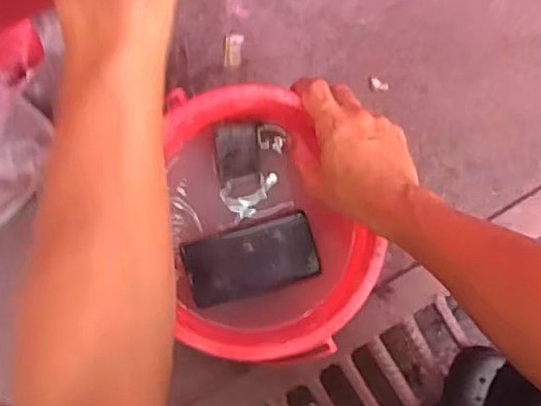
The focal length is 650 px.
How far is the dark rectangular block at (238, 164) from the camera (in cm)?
64.9
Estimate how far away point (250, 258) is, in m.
0.640
